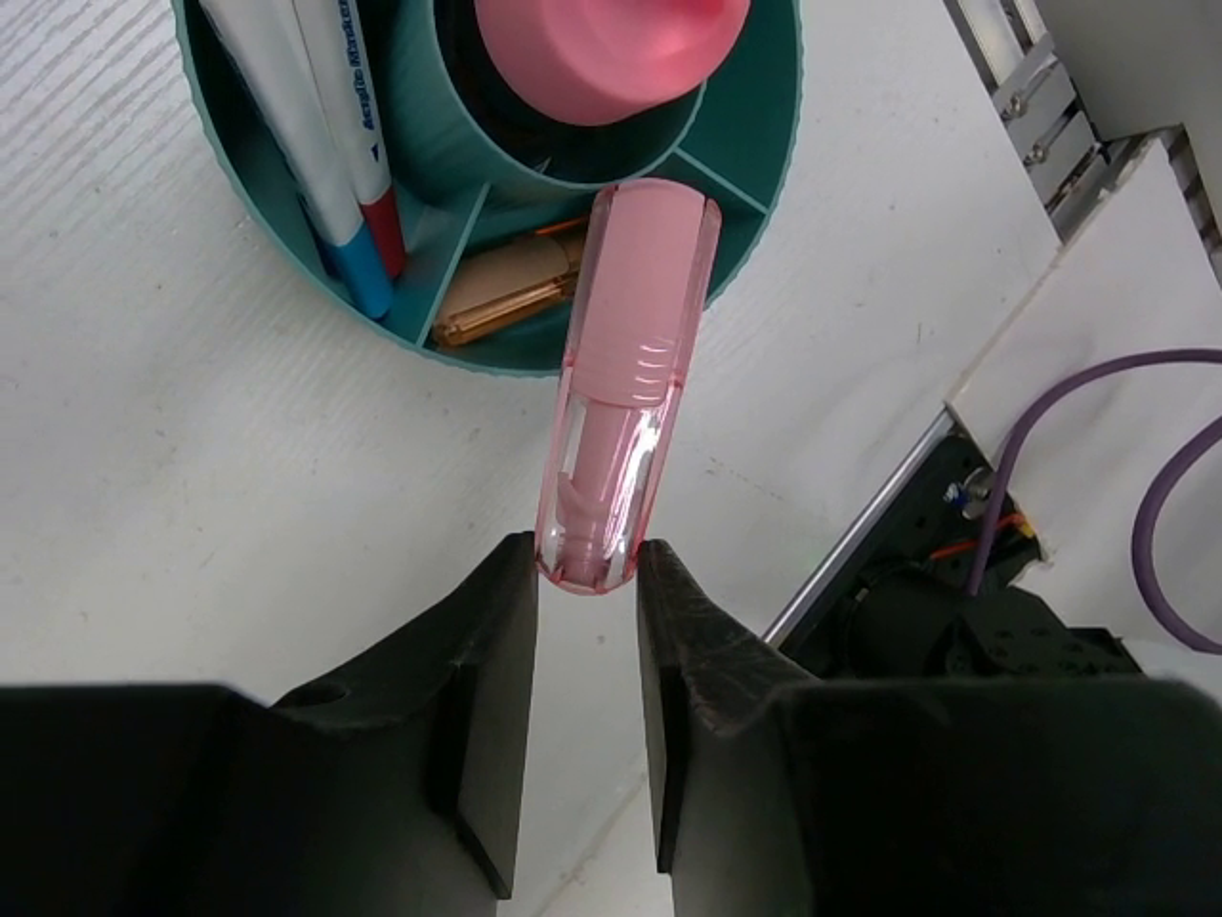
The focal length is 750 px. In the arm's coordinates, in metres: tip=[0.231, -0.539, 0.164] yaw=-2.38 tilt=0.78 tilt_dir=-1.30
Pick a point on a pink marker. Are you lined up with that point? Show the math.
Pink marker: pixel (627, 373)
Spot straight below the gripper: (587, 550)
Error right in the picture ≈ 0.006 m
Error up in the picture ≈ 0.036 m
Picture right, in the arm's axes = (cos(yaw), sin(yaw)) = (cos(-2.38), sin(-2.38)) = (-0.724, -0.690)
Picture up, in the arm's axes = (-sin(yaw), cos(yaw)) = (0.690, -0.724)
Move = error right × picture right + error up × picture up = 0.006 × (-0.724, -0.690) + 0.036 × (0.690, -0.724) = (0.020, -0.030) m
New position = tip + move = (0.231, -0.539) + (0.020, -0.030) = (0.251, -0.569) m
Length of the move = √(0.020² + (-0.030)²) = 0.036 m
Lined up (within 0.02 m)? 0.036 ≥ 0.02, so no
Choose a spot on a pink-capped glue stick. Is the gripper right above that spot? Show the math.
Pink-capped glue stick: pixel (640, 297)
Spot straight below the gripper: (587, 550)
Error right in the picture ≈ 0.009 m
Error up in the picture ≈ 0.049 m
Picture right, in the arm's axes = (cos(yaw), sin(yaw)) = (cos(-2.38), sin(-2.38)) = (-0.724, -0.690)
Picture up, in the arm's axes = (-sin(yaw), cos(yaw)) = (0.690, -0.724)
Move = error right × picture right + error up × picture up = 0.009 × (-0.724, -0.690) + 0.049 × (0.690, -0.724) = (0.027, -0.042) m
New position = tip + move = (0.231, -0.539) + (0.027, -0.042) = (0.258, -0.581) m
Length of the move = √(0.027² + (-0.042)²) = 0.050 m
Lined up (within 0.02 m)? 0.050 ≥ 0.02, so no
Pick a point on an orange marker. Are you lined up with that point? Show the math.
Orange marker: pixel (501, 298)
Spot straight below the gripper: (587, 550)
Error right in the picture ≈ 0.012 m, after correcting for the viewing angle (in raw pixels, the point is left of the landing spot)
Error up in the picture ≈ 0.050 m
Picture right, in the arm's axes = (cos(yaw), sin(yaw)) = (cos(-2.38), sin(-2.38)) = (-0.724, -0.690)
Picture up, in the arm's axes = (-sin(yaw), cos(yaw)) = (0.690, -0.724)
Move = error right × picture right + error up × picture up = 0.012 × (-0.724, -0.690) + 0.050 × (0.690, -0.724) = (0.026, -0.044) m
New position = tip + move = (0.231, -0.539) + (0.026, -0.044) = (0.257, -0.583) m
Length of the move = √(0.026² + (-0.044)²) = 0.051 m
Lined up (within 0.02 m)? 0.051 ≥ 0.02, so no
